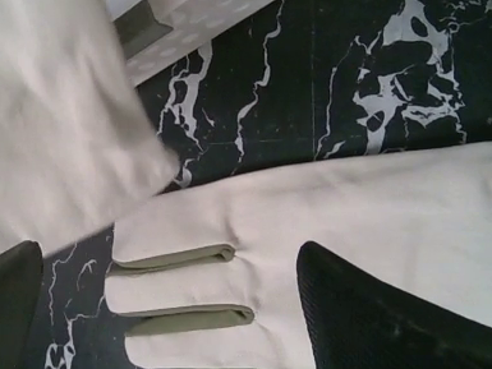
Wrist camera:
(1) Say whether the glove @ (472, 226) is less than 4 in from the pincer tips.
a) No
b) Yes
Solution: a
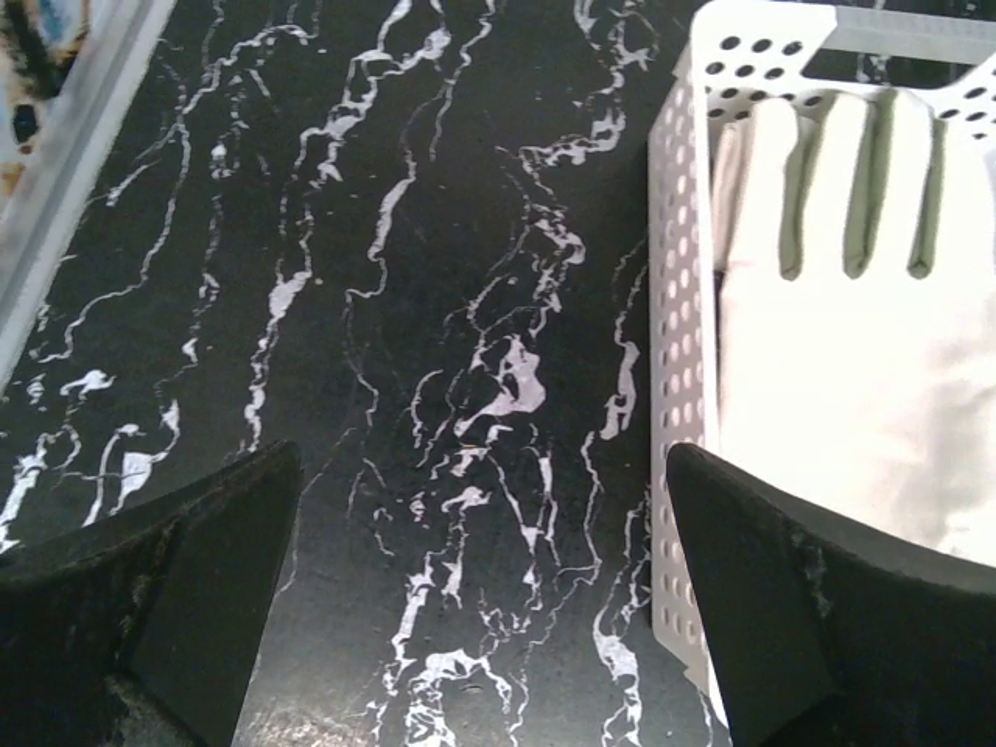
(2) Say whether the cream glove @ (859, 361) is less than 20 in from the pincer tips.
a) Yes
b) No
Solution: a
